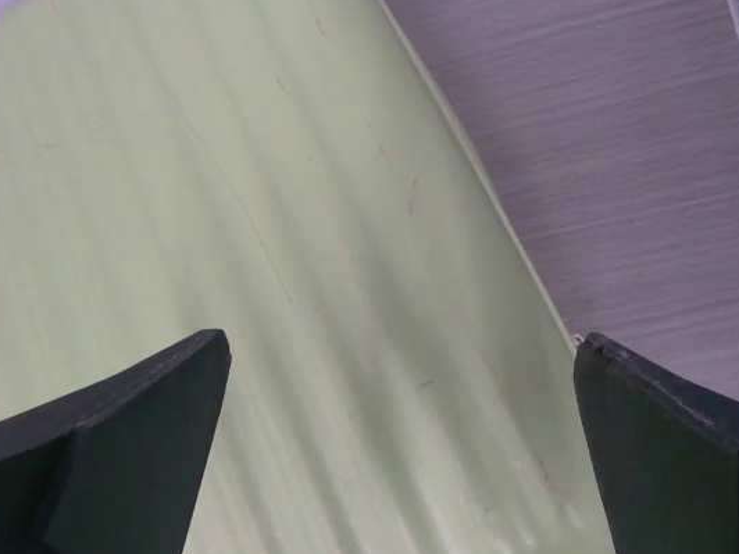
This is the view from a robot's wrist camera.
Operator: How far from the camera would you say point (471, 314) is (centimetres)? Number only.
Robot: 24.1
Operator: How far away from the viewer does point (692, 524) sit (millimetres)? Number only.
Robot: 85
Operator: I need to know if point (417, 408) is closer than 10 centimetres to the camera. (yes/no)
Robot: no
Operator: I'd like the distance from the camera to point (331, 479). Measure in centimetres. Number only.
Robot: 24.5
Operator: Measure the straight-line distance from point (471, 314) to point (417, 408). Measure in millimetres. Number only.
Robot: 44
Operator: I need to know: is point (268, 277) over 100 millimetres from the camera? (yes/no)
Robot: yes
